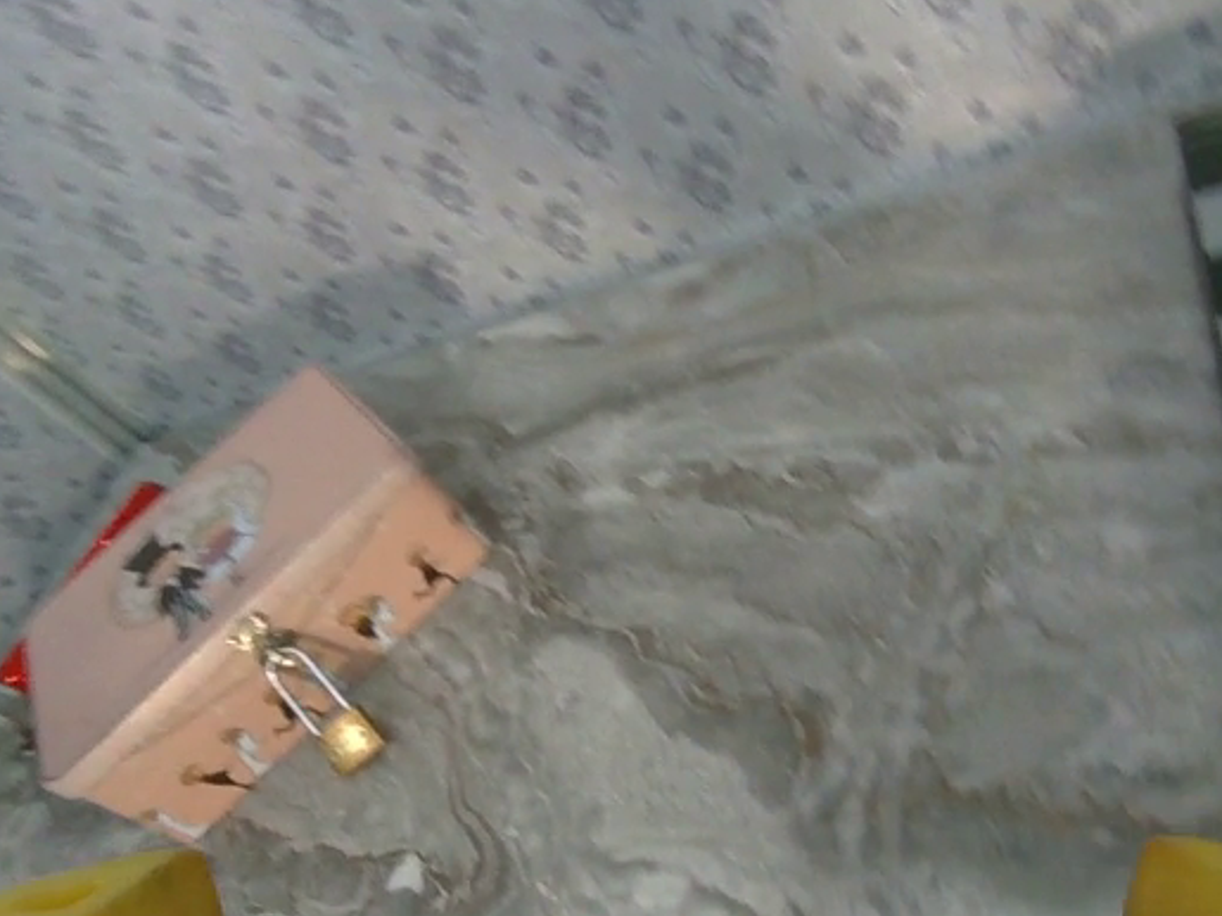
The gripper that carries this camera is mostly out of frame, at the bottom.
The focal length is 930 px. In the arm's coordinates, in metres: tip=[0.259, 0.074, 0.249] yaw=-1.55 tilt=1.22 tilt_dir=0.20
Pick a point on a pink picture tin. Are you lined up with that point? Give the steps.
Pink picture tin: pixel (307, 544)
Going straight down, the gripper lands: below the image
Offset right in the image ≈ -0.278 m
Offset up in the image ≈ 0.279 m
Image right, in the arm's axes = (cos(yaw), sin(yaw)) = (cos(-1.55), sin(-1.55)) = (0.021, -1.000)
Image up, in the arm's axes = (-sin(yaw), cos(yaw)) = (1.000, 0.021)
Move = offset right * image right + offset up * image up = -0.278 * (0.021, -1.000) + 0.279 * (1.000, 0.021) = (0.273, 0.284) m
Goal = tip + move = (0.259, 0.074) + (0.273, 0.284) = (0.532, 0.358) m
Length of the move = sqrt(0.273^2 + 0.284^2) = 0.394 m
Lined up (within 0.02 m)? 0.394 >= 0.02, so no
